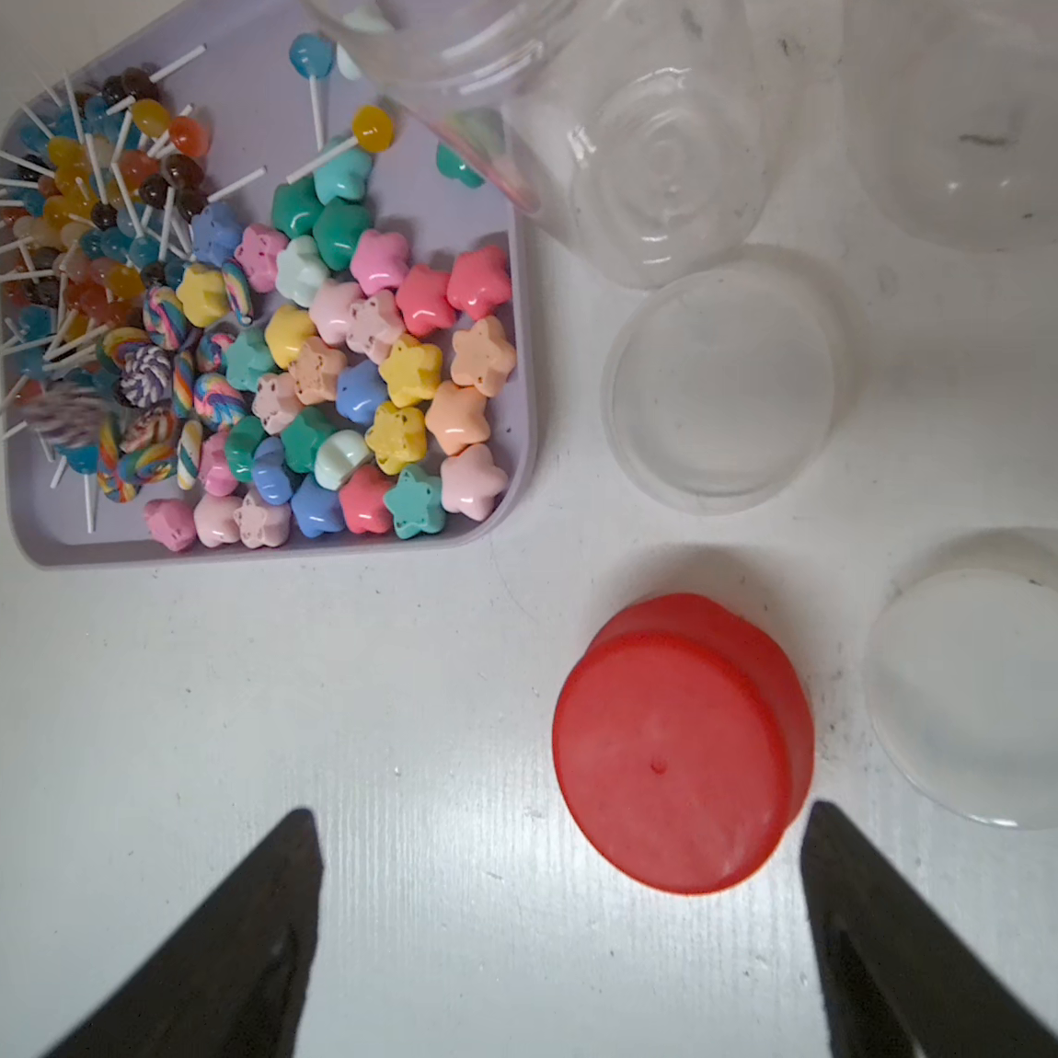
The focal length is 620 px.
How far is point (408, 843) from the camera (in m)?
0.232
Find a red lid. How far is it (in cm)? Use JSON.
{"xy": [672, 757], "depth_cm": 16.0}
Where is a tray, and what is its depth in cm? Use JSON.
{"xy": [258, 108], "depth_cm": 26.0}
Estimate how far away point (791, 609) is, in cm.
17.6
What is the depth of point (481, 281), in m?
0.203
